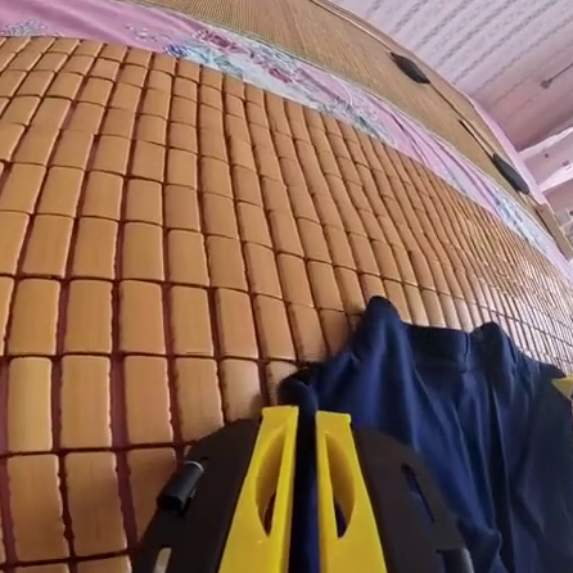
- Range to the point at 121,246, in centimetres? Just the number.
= 17.0
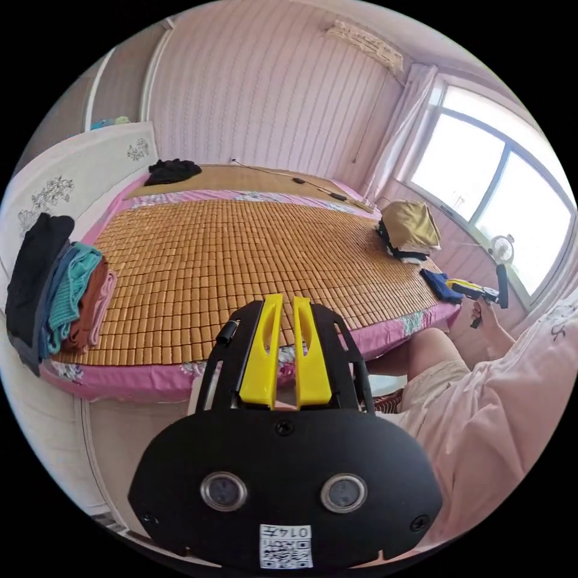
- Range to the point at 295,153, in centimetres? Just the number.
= 171.4
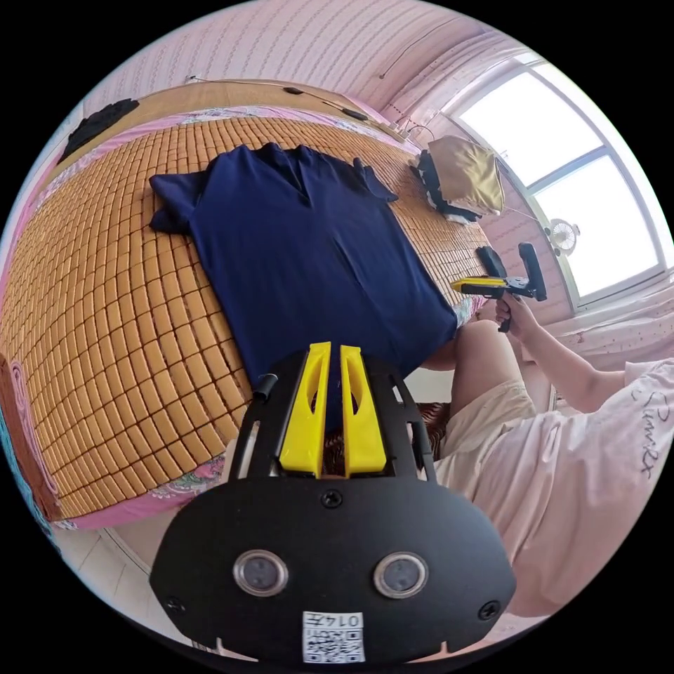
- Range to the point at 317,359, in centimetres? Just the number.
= 10.6
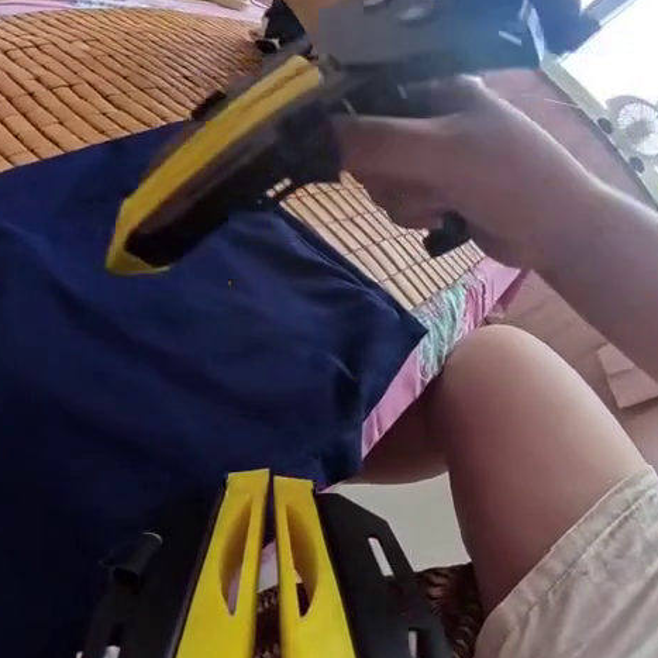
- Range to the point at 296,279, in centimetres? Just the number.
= 35.7
